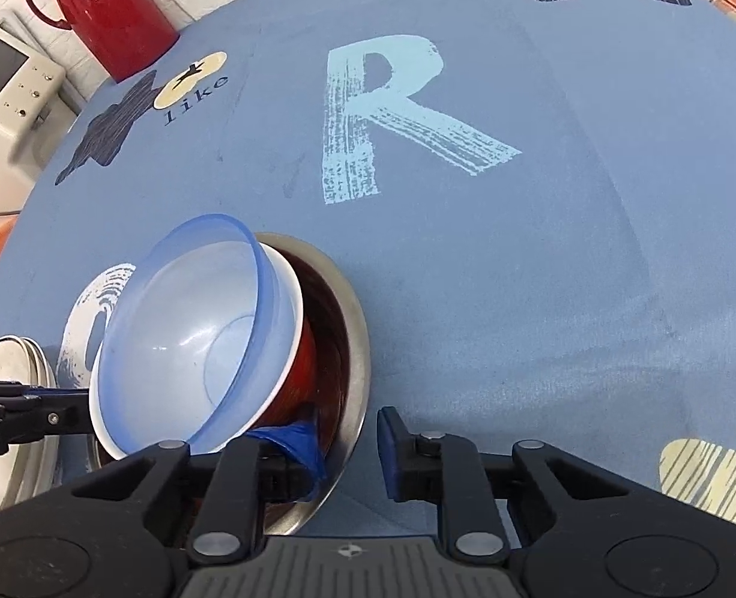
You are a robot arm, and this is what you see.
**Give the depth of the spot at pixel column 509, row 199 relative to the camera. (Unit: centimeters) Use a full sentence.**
Measured from the camera, the spot at pixel column 509, row 199 is 22 cm away.

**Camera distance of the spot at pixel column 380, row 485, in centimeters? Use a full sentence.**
From the viewpoint of this photo, the spot at pixel column 380, row 485 is 17 cm away.

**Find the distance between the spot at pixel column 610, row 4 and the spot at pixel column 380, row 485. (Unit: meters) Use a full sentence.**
The spot at pixel column 380, row 485 lies at a distance from the spot at pixel column 610, row 4 of about 0.40 m.

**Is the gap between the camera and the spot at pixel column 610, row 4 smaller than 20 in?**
Yep

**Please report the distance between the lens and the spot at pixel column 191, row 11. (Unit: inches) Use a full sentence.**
The range from the camera to the spot at pixel column 191, row 11 is 25 in.

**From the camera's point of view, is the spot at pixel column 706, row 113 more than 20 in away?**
Nope

